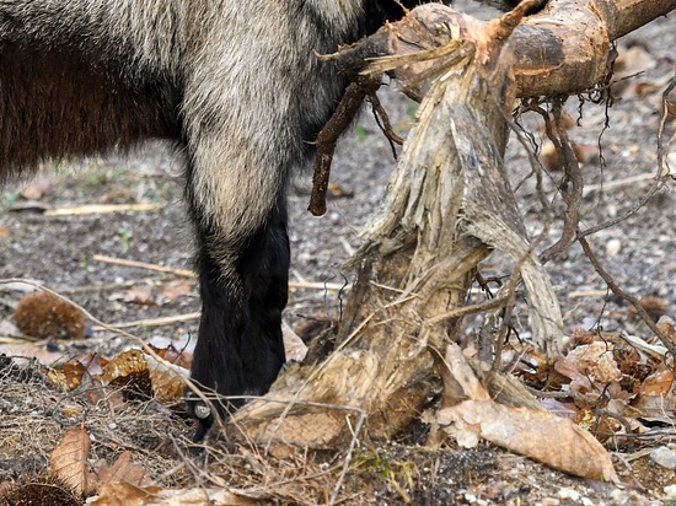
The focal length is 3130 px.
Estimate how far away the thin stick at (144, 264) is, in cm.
1119.5
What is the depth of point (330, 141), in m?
7.652
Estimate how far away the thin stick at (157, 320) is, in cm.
1024.2
